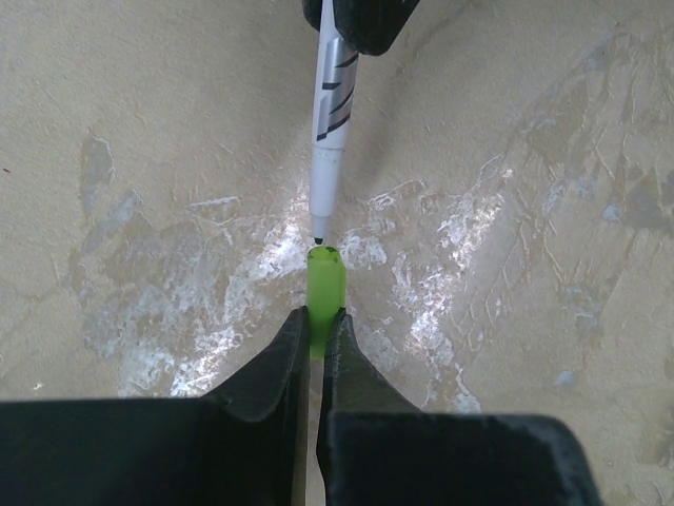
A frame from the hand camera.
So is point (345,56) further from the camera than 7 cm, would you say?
Yes

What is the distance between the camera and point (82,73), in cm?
Approximately 17.4 cm

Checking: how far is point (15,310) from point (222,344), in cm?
Approximately 8.7 cm

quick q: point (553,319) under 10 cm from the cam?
No

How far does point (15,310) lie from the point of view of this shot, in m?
Approximately 0.168 m

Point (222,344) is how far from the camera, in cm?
Approximately 17.1 cm

